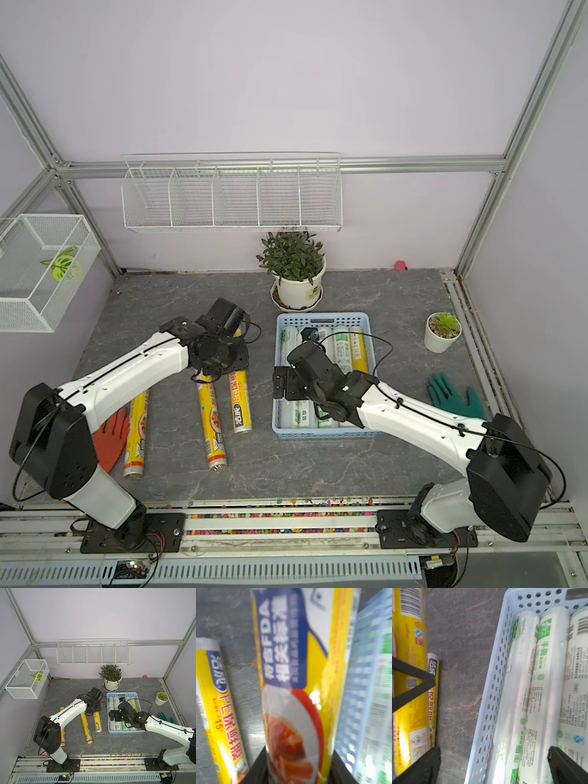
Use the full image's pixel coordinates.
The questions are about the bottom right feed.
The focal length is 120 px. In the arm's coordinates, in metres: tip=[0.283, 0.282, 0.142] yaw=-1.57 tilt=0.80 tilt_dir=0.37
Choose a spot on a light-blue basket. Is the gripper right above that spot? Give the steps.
Light-blue basket: at (488, 695)
Spot straight below the gripper: (514, 741)
Error right in the picture ≈ -0.029 m
Error up in the picture ≈ 0.061 m
Picture right, in the arm's axes = (cos(yaw), sin(yaw)) = (cos(-1.57), sin(-1.57)) = (0.001, -1.000)
Picture up, in the arm's axes = (-sin(yaw), cos(yaw)) = (1.000, 0.001)
Move = error right × picture right + error up × picture up = -0.029 × (0.001, -1.000) + 0.061 × (1.000, 0.001) = (0.061, 0.029) m
New position = tip + move = (0.283, 0.282) + (0.061, 0.029) = (0.344, 0.311) m
Distance to move = √(0.061² + 0.029²) = 0.068 m
Lined up (within 0.02 m)? 0.068 ≥ 0.02, so no
